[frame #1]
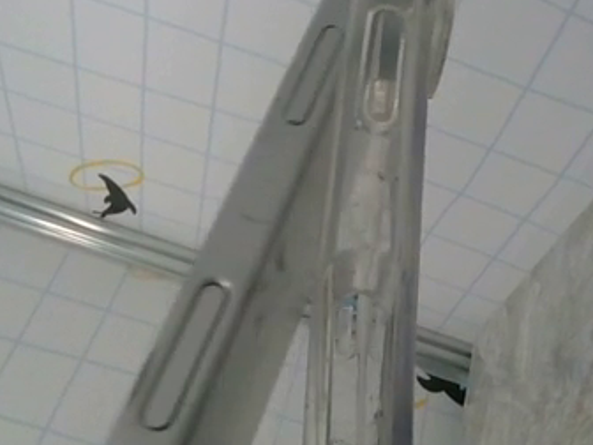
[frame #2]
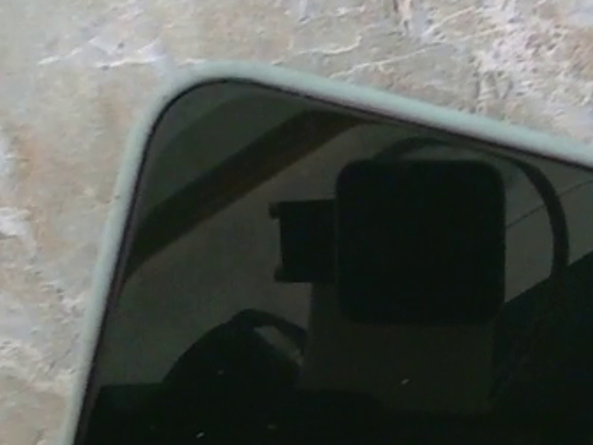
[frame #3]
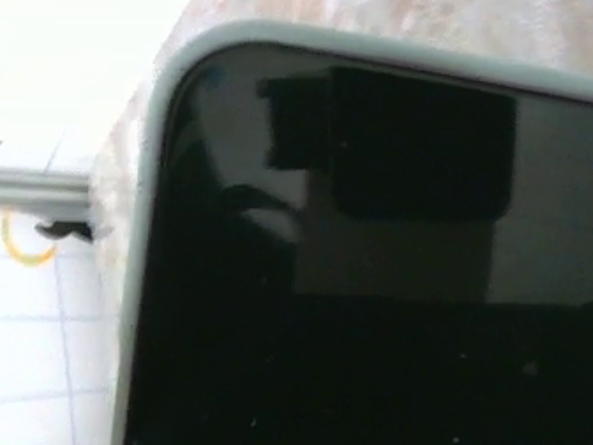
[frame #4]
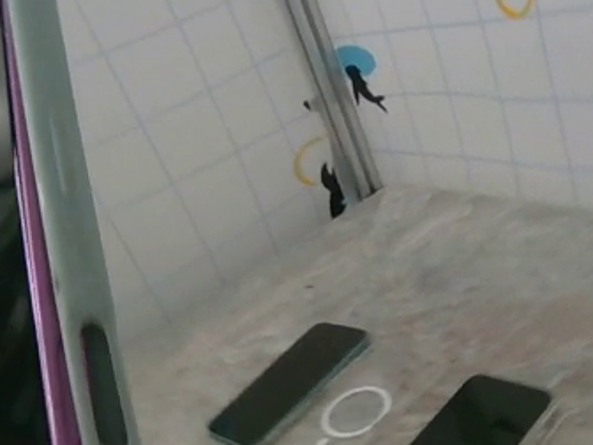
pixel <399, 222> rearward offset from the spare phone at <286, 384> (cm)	22.7
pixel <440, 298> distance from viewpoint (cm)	60.9
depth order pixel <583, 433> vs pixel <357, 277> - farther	pixel <357, 277>
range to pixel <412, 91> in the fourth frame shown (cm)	80.8
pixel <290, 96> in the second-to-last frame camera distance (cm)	7.7
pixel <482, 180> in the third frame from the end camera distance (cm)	9.3
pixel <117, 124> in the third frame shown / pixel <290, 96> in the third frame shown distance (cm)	67.5
